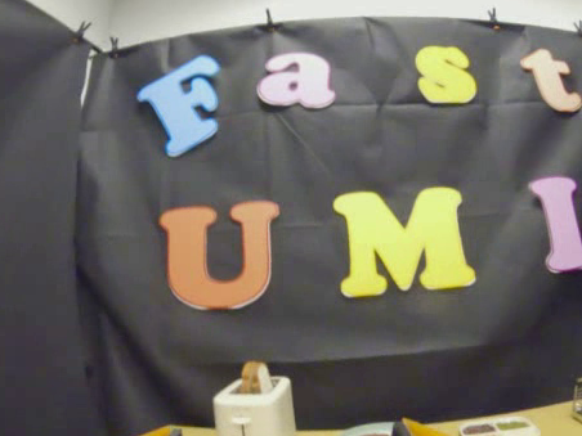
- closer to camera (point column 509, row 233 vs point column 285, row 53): Point column 509, row 233
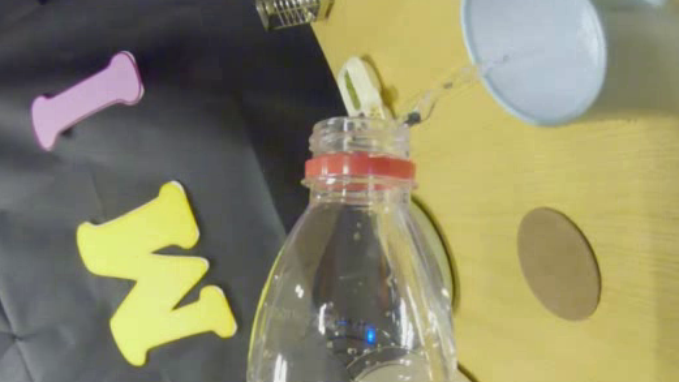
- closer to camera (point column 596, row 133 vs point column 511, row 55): Point column 511, row 55
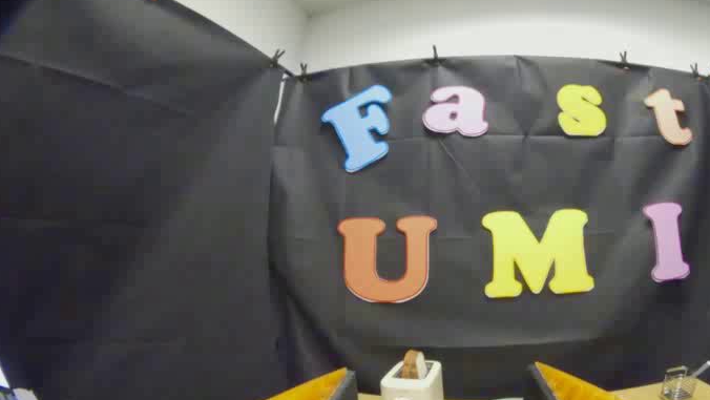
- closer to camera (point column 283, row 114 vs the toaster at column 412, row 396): The toaster at column 412, row 396
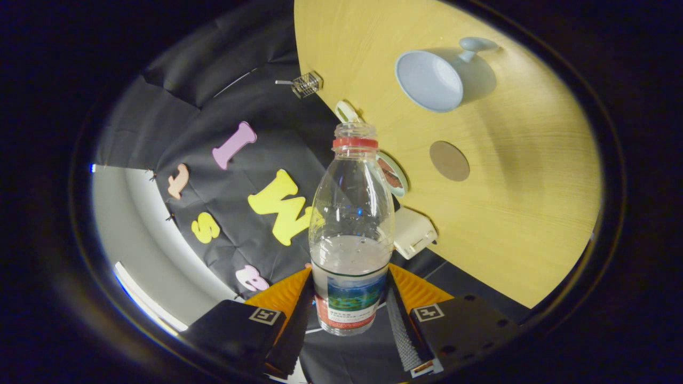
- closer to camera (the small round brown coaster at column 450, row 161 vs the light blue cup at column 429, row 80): The light blue cup
